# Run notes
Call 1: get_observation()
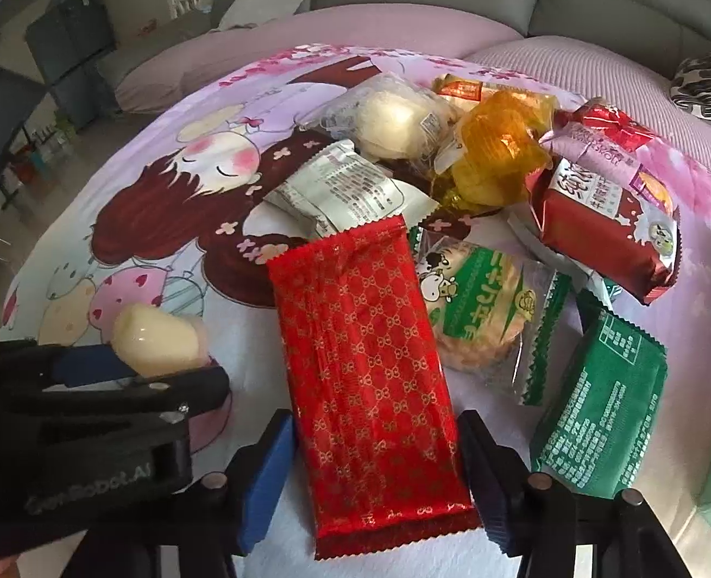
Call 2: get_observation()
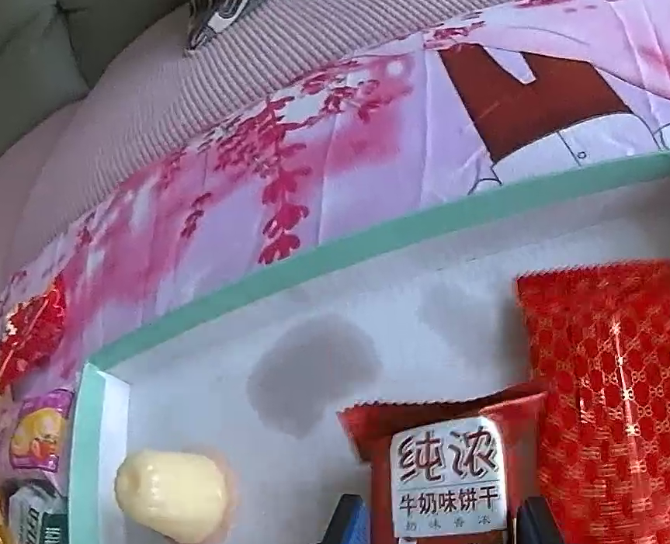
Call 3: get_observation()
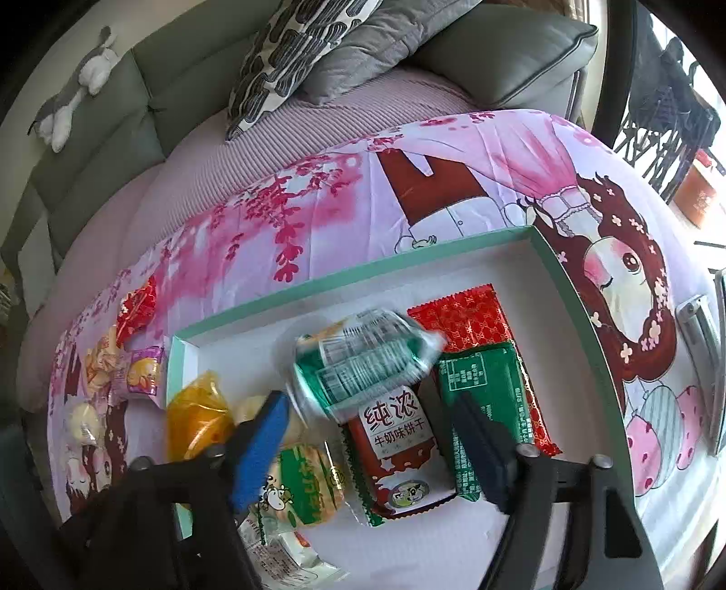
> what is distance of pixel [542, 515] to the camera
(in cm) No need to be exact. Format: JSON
{"value_cm": 4}
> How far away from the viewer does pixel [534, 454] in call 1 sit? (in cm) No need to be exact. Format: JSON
{"value_cm": 9}
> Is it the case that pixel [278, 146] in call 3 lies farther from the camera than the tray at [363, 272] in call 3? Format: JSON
{"value": true}
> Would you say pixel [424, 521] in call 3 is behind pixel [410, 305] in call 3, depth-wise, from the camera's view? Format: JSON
{"value": false}
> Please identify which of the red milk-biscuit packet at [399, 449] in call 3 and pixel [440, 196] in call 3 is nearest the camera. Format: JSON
{"value": "red milk-biscuit packet at [399, 449] in call 3"}
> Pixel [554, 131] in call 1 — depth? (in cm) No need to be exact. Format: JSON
{"value_cm": 17}
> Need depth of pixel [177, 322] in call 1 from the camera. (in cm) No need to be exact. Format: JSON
{"value_cm": 14}
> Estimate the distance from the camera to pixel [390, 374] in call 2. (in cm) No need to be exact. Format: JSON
{"value_cm": 17}
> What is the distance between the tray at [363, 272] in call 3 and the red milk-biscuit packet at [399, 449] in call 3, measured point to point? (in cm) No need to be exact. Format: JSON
{"value_cm": 11}
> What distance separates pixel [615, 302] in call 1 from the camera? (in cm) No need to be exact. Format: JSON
{"value_cm": 13}
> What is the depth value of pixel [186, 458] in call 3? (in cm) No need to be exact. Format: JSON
{"value_cm": 13}
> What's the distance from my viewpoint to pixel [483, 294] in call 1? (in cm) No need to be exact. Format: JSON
{"value_cm": 12}
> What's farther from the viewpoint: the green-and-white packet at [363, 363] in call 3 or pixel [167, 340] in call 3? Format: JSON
{"value": "pixel [167, 340] in call 3"}
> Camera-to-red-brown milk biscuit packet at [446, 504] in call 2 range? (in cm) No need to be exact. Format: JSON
{"value_cm": 11}
